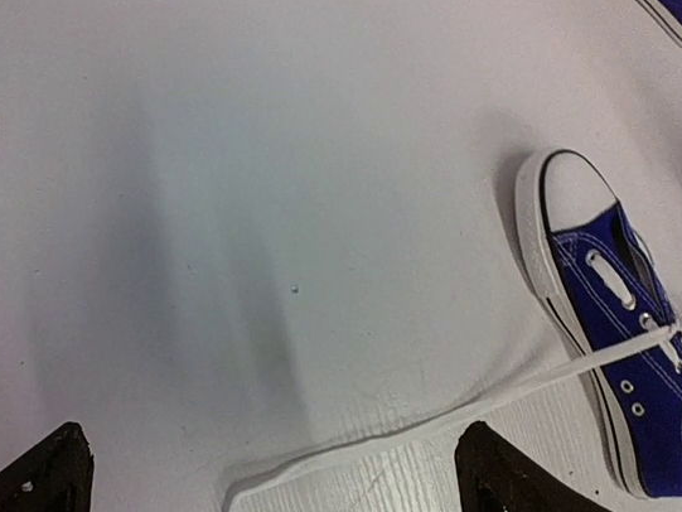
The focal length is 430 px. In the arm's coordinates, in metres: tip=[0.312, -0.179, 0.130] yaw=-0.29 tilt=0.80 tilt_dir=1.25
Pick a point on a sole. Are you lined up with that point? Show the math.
Sole: at (531, 215)
Spot straight below the gripper: (271, 412)
Gap right in the image: about 0.156 m
Gap up in the image: about 0.105 m
Image right, in the arm's axes = (cos(yaw), sin(yaw)) = (cos(-0.29), sin(-0.29)) = (0.958, -0.286)
Image up, in the arm's axes = (-sin(yaw), cos(yaw)) = (0.286, 0.958)
Move = gap right * image right + gap up * image up = 0.156 * (0.958, -0.286) + 0.105 * (0.286, 0.958) = (0.179, 0.056) m
Goal = tip + move = (0.312, -0.179) + (0.179, 0.056) = (0.491, -0.123) m
Distance to move = sqrt(0.179^2 + 0.056^2) = 0.188 m
Lined up (within 0.02 m)? 0.188 >= 0.02, so no
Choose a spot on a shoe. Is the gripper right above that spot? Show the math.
Shoe: at (586, 261)
Spot straight below the gripper: (271, 412)
Gap right in the image: about 0.177 m
Gap up in the image: about 0.070 m
Image right, in the arm's axes = (cos(yaw), sin(yaw)) = (cos(-0.29), sin(-0.29)) = (0.958, -0.286)
Image up, in the arm's axes = (-sin(yaw), cos(yaw)) = (0.286, 0.958)
Move = gap right * image right + gap up * image up = 0.177 * (0.958, -0.286) + 0.070 * (0.286, 0.958) = (0.190, 0.016) m
Goal = tip + move = (0.312, -0.179) + (0.190, 0.016) = (0.502, -0.163) m
Distance to move = sqrt(0.190^2 + 0.016^2) = 0.191 m
Lined up (within 0.02 m)? 0.191 >= 0.02, so no
